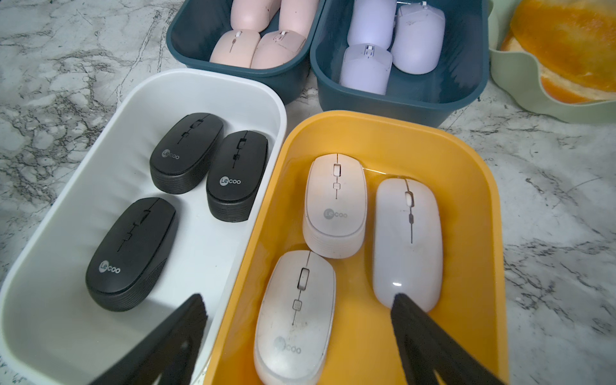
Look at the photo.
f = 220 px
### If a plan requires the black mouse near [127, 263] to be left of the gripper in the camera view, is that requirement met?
yes

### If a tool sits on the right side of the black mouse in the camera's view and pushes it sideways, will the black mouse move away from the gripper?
yes

